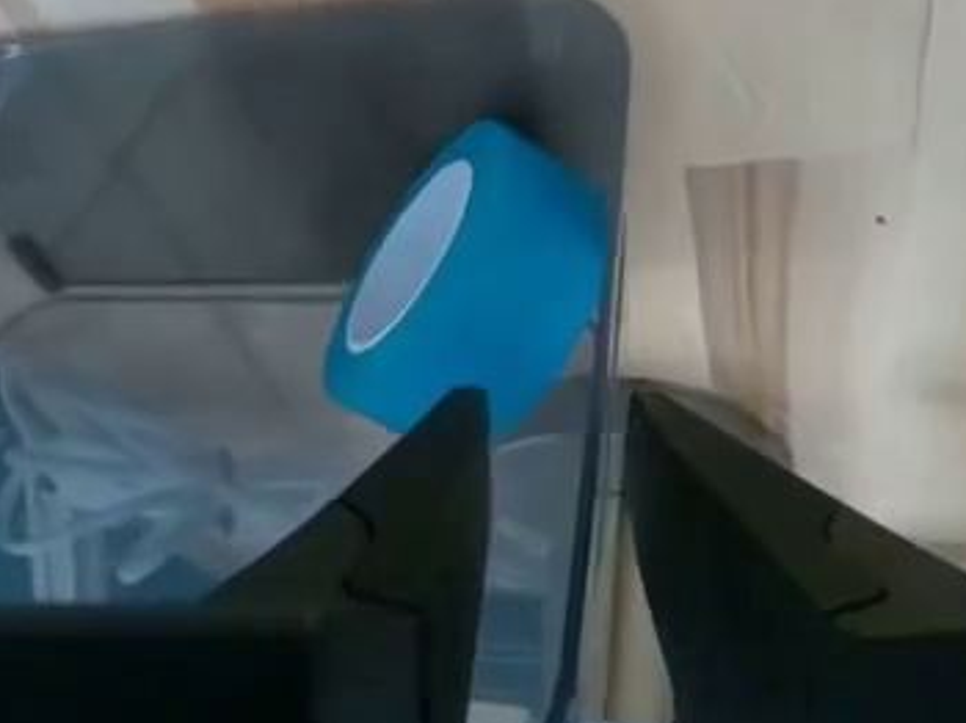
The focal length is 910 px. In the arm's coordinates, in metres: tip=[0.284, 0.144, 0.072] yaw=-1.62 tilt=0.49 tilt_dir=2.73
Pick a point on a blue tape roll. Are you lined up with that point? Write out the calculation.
Blue tape roll: pixel (470, 304)
Spot straight below the gripper: (622, 43)
Gap right in the picture ≈ -0.018 m
Gap up in the picture ≈ -0.023 m
Picture right, in the arm's axes = (cos(yaw), sin(yaw)) = (cos(-1.62), sin(-1.62)) = (-0.049, -0.999)
Picture up, in the arm's axes = (-sin(yaw), cos(yaw)) = (0.999, -0.049)
Move = gap right × picture right + gap up × picture up = -0.018 × (-0.049, -0.999) + (-0.023) × (0.999, -0.049) = (-0.022, 0.019) m
New position = tip + move = (0.284, 0.144) + (-0.022, 0.019) = (0.262, 0.163) m
Distance to move = √((-0.022)² + 0.019²) = 0.029 m
Lined up (within 0.02 m)? 0.029 ≥ 0.02, so no
